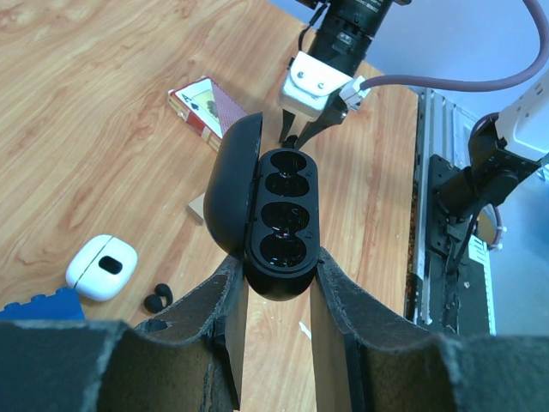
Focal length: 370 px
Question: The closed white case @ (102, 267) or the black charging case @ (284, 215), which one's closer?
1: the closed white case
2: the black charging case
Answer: 2

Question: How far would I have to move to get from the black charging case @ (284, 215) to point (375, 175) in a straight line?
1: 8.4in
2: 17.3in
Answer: 2

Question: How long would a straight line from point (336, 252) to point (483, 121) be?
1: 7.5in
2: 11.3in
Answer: 2

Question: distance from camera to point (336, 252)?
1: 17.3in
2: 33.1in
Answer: 1

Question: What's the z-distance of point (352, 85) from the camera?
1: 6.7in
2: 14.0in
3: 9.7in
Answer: 2

